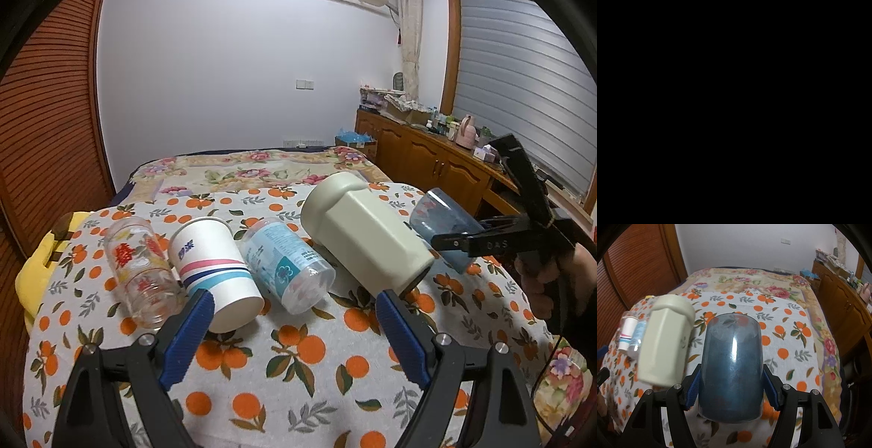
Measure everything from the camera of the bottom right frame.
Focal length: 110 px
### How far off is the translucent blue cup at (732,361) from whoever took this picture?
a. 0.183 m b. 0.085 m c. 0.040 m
b

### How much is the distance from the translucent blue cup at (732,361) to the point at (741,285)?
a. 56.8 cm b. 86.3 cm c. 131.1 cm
b

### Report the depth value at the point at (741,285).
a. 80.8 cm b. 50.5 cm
a

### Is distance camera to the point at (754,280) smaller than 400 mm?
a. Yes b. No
b

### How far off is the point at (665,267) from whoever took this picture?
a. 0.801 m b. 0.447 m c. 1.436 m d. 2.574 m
a

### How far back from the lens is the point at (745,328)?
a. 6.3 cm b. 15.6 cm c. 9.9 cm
c

